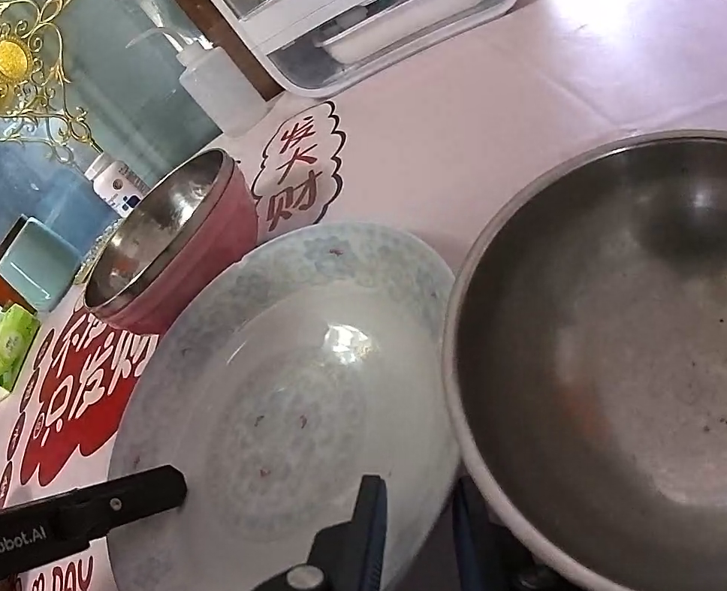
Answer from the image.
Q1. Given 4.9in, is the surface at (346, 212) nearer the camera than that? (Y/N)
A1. N.

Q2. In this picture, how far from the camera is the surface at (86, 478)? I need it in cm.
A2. 25.7

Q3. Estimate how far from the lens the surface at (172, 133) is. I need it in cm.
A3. 60.3

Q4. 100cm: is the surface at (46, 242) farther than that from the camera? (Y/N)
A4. N.

